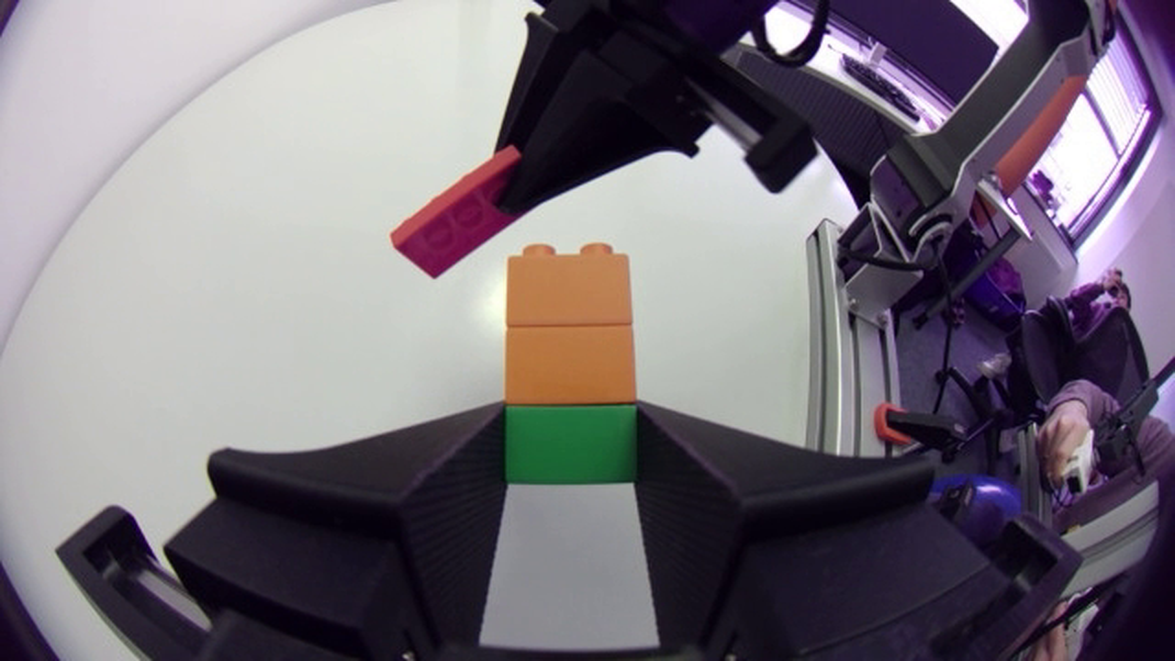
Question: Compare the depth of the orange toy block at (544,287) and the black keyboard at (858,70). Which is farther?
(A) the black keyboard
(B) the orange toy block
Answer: (A) the black keyboard

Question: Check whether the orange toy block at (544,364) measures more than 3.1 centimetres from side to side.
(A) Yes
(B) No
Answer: (B) No

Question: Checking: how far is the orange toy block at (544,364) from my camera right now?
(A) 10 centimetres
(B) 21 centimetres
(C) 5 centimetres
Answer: (A) 10 centimetres

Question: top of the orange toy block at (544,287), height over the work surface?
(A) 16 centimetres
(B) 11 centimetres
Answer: (A) 16 centimetres

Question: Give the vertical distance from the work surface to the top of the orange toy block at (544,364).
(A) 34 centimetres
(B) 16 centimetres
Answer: (B) 16 centimetres

